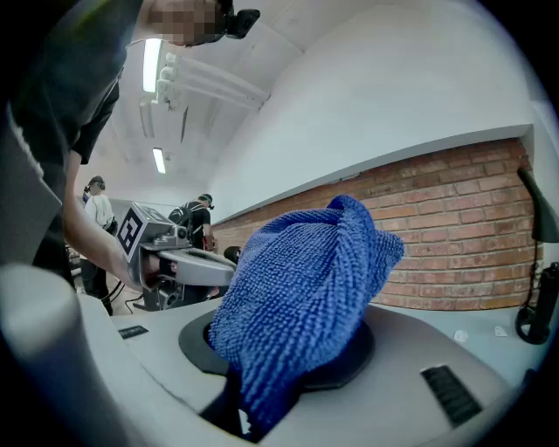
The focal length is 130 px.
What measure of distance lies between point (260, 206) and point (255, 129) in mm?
1040

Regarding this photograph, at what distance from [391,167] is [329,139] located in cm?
36.1

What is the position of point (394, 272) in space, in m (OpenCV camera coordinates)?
(0.520, 0.230, 0.468)

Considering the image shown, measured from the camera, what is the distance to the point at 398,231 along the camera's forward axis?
478 mm

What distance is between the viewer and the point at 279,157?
39.54 inches

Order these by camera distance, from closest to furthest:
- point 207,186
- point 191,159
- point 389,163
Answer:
point 389,163 < point 191,159 < point 207,186

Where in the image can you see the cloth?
[306,288]

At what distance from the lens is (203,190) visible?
12.347 ft

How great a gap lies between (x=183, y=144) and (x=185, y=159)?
20.61 inches

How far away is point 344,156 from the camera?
0.578 metres

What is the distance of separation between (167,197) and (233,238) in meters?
3.078

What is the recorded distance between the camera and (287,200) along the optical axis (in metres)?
1.098

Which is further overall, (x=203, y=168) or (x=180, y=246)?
(x=203, y=168)

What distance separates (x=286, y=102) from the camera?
101.0 cm

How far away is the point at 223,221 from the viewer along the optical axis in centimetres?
242.2

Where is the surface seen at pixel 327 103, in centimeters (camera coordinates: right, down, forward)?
(30.7, -76.0, 64.6)

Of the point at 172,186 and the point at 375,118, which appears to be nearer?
the point at 375,118

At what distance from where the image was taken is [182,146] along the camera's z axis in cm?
235.7
